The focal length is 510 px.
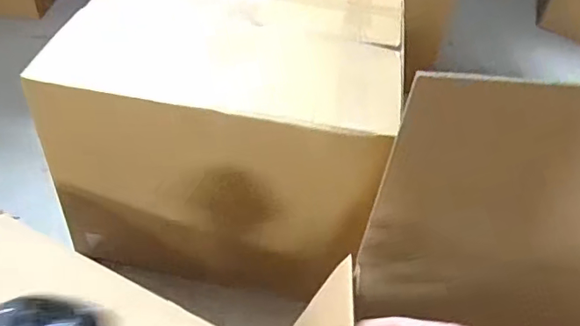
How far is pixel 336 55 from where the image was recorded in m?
0.749

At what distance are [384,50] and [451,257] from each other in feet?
1.232

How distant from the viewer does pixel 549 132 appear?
0.404m

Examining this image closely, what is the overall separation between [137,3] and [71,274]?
0.472 meters

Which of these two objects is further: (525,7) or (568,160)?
(525,7)

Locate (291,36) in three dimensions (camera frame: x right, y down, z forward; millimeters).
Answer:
(1, -199, 804)

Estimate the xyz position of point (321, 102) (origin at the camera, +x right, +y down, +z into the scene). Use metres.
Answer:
(0.039, -0.079, 0.665)

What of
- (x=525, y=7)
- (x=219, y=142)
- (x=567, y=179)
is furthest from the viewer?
(x=525, y=7)

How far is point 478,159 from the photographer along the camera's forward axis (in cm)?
42.1

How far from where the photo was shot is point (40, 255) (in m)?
0.558

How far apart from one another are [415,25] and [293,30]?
0.502m

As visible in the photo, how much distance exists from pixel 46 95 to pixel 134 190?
0.632 feet

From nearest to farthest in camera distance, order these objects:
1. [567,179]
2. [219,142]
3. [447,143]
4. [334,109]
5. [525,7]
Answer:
[447,143] → [567,179] → [334,109] → [219,142] → [525,7]

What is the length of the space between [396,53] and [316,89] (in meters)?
0.172

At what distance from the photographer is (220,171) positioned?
0.772m

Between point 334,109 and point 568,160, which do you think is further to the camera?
point 334,109

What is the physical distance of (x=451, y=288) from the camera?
56.3 centimetres

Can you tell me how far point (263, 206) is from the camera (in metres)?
0.785

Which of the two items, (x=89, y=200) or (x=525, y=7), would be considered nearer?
(x=89, y=200)

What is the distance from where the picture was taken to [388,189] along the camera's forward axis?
0.435 meters

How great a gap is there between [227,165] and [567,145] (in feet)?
1.527

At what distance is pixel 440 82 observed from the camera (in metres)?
0.363

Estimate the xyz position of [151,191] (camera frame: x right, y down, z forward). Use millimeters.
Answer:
(-215, 44, 772)
